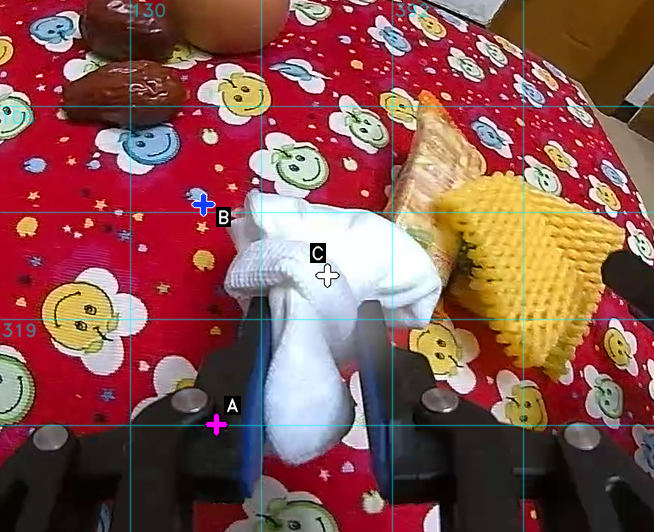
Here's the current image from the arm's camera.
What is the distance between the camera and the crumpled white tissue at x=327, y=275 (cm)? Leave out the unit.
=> 11.8
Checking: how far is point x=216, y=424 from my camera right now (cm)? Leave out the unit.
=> 7.7
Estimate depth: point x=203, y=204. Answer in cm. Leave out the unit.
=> 19.1
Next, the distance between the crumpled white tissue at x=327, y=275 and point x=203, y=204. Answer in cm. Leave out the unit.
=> 9.4
